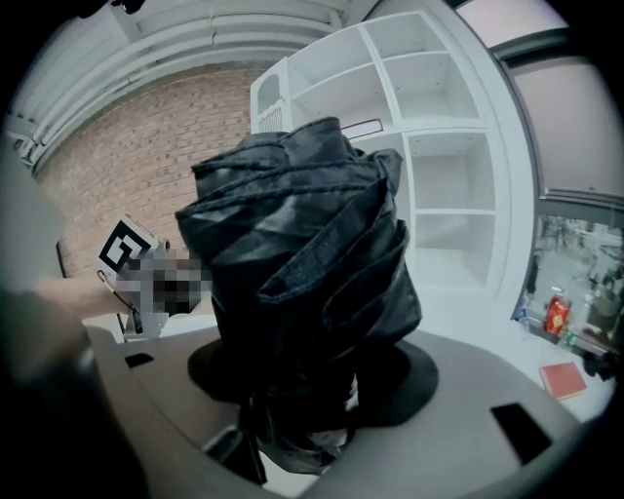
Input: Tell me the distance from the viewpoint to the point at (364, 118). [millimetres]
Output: Approximately 554 mm.
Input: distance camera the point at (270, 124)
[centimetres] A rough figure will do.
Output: Approximately 58 cm.
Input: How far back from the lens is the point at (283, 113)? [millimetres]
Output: Approximately 521 mm.
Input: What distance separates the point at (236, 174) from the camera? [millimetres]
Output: Approximately 64 mm.
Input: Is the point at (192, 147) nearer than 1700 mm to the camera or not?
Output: Yes.
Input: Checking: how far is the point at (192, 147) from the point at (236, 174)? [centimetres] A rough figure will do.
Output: Approximately 125 cm.
